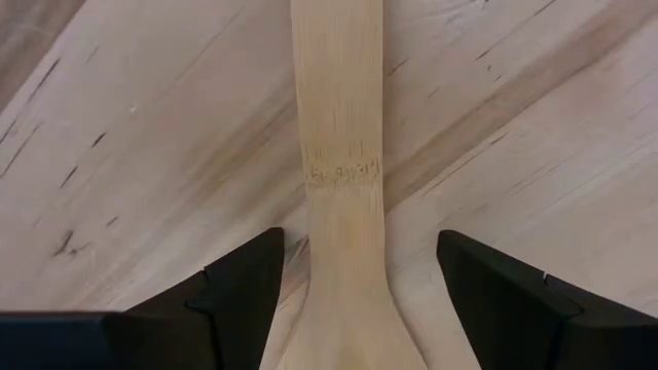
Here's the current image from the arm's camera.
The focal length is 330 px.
### I'd like to know the distance between the spot at pixel (x=586, y=191) and the spot at pixel (x=99, y=50). In inches, please. No need to be exact. Return JSON.
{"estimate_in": 5}

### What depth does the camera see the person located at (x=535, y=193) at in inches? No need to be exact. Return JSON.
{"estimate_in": null}

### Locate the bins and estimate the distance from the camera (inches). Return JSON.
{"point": null, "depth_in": null}

### How far is the spot at pixel (x=437, y=167) from me, looking through this camera in inches? No need to be exact. Return JSON.
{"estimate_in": 4}

